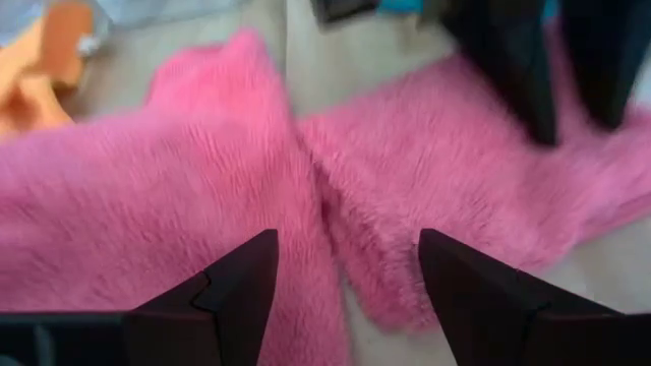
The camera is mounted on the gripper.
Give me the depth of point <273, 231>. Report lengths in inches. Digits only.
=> 4
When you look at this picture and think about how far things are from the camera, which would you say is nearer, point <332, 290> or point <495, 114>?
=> point <332, 290>
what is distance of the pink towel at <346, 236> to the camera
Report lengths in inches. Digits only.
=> 5
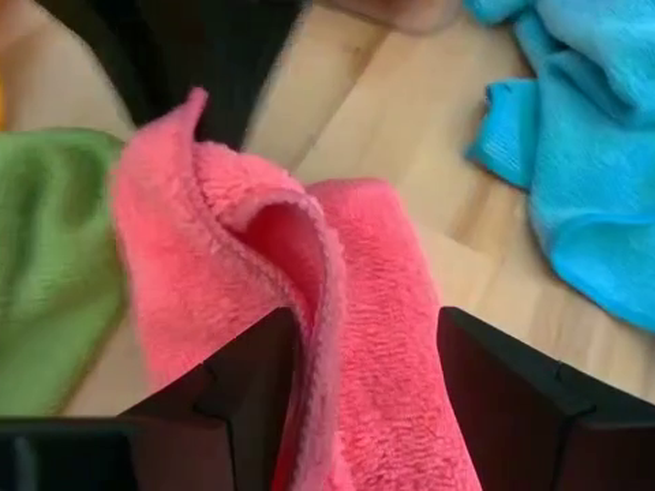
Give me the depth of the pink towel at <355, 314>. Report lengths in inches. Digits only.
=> 6
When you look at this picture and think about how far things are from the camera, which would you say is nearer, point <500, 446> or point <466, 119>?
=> point <500, 446>
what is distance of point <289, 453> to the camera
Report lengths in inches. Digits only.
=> 4
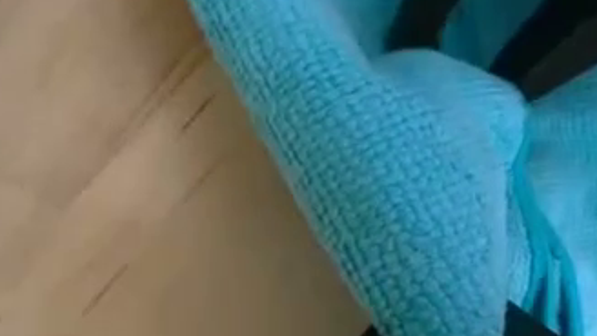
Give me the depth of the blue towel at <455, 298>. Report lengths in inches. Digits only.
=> 3
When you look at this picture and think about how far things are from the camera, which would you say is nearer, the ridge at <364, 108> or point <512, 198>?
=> ridge at <364, 108>
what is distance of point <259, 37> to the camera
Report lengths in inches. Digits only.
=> 4
